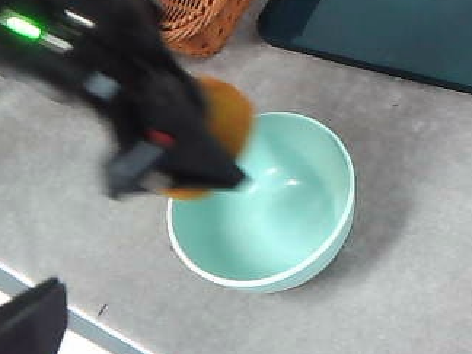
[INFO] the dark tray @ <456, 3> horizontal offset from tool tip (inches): right by 4.5
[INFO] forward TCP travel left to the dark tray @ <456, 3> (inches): 16.0
